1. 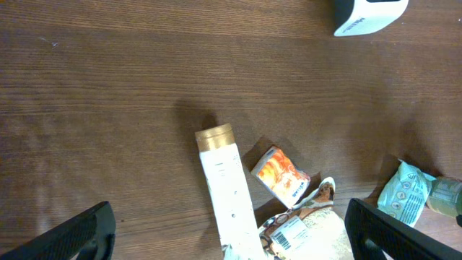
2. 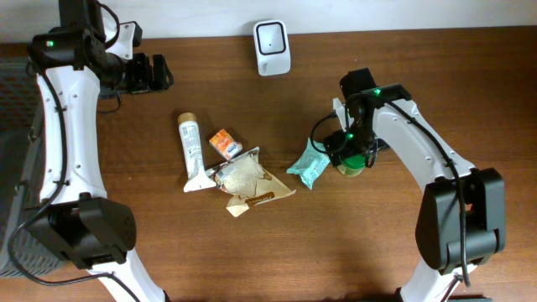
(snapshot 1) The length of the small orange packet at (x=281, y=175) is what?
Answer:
8.0 centimeters
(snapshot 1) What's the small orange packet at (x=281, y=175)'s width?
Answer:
5.0 centimeters
